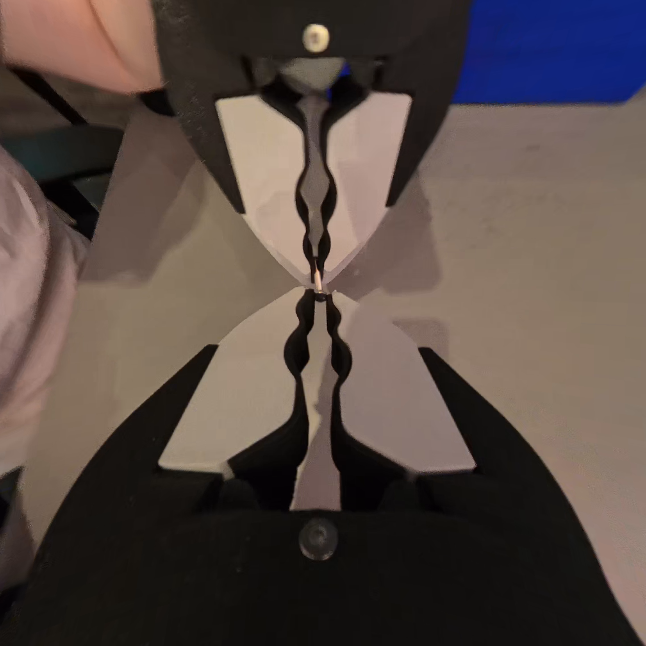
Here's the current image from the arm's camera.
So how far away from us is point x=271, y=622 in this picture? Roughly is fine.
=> approximately 4 centimetres
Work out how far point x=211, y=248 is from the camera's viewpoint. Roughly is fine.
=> approximately 29 centimetres
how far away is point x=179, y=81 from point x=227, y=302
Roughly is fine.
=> approximately 20 centimetres
